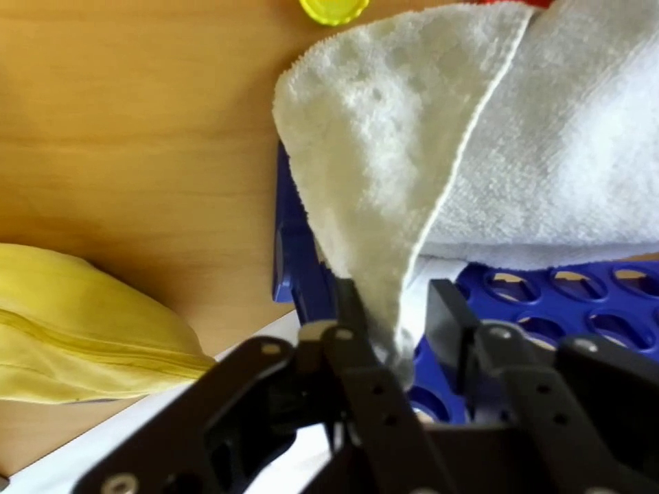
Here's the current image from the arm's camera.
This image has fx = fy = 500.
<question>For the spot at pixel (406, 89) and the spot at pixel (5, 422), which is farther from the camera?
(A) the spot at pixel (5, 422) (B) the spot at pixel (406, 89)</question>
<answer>(A)</answer>
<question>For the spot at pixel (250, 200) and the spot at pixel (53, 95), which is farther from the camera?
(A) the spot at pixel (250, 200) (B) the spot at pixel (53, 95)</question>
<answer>(A)</answer>
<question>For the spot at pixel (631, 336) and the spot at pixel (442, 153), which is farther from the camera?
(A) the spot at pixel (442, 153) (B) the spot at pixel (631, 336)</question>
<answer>(B)</answer>
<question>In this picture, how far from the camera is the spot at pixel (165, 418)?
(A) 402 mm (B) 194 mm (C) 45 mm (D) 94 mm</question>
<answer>(D)</answer>
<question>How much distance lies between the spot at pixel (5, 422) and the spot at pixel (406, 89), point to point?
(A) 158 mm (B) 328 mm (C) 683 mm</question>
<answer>(B)</answer>
